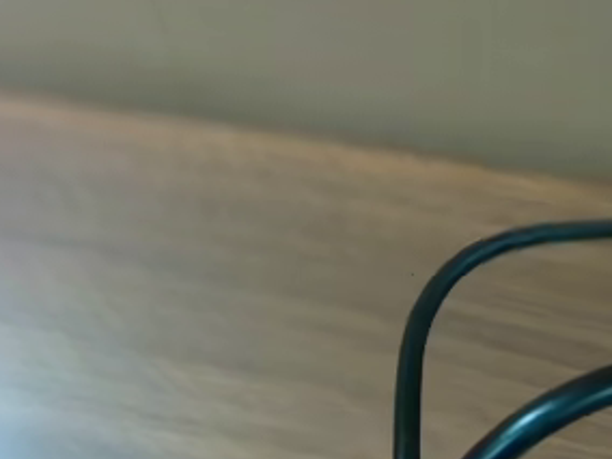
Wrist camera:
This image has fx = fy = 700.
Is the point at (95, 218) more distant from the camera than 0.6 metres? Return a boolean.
false
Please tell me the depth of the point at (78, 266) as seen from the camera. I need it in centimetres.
Roughly 33.9 centimetres.
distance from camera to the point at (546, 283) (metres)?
Looks like 0.310 metres.
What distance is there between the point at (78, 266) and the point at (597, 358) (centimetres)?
It's about 23.7 centimetres.
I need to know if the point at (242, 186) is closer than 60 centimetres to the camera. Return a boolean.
true
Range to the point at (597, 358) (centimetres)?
The depth is 28.4 centimetres.
